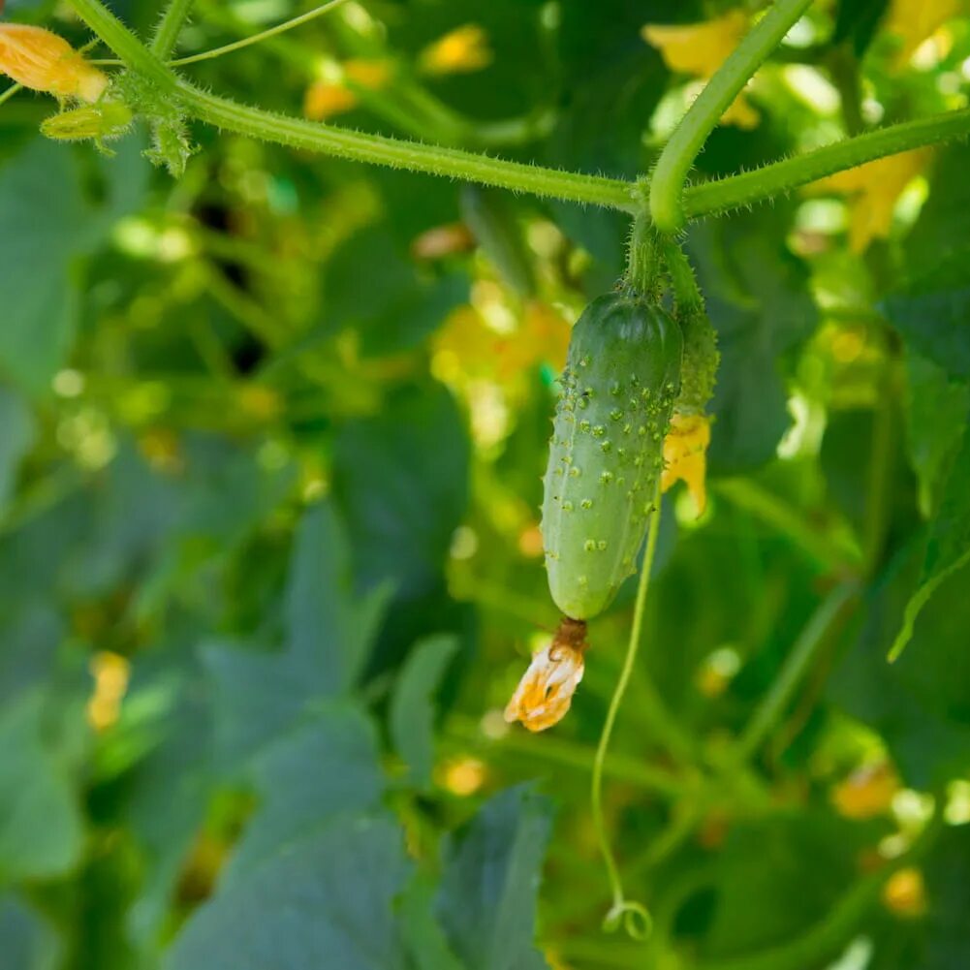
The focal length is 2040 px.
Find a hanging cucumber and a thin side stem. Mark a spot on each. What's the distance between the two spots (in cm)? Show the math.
Hanging cucumber: at (608, 447), depth ≈ 43.5 cm
Thin side stem: at (401, 154), depth ≈ 44.6 cm
Offset in the image plane ≈ 7.9 cm
Depth offset = 44.6 - 43.5 = 1.1 cm
Distance = √(offset in the image plane² + depth offset²) = √(7.9² + 1.1²) = 8.0 cm
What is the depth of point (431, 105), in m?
0.730
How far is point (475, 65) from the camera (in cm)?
73.7
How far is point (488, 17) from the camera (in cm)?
72.0
